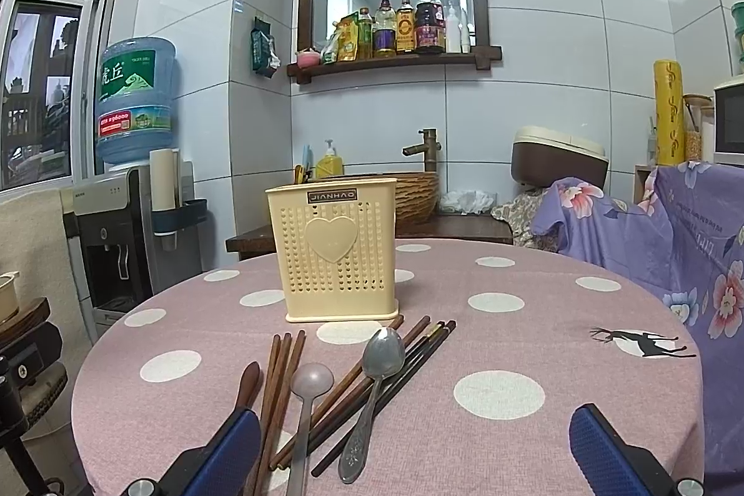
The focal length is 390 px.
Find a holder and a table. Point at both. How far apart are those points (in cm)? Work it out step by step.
Holder: at (338, 258), depth ≈ 41.0 cm
Table: at (495, 477), depth ≈ 20.3 cm
Difference across the image ≈ 19.5 cm
Depth difference = 41.0 - 20.3 = 20.7 cm
Distance = √(difference across the image² + depth difference²) = √(19.5² + 20.7²) = 28.4 cm
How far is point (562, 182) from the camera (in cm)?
89.2
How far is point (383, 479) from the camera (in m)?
0.21
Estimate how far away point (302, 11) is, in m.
1.12
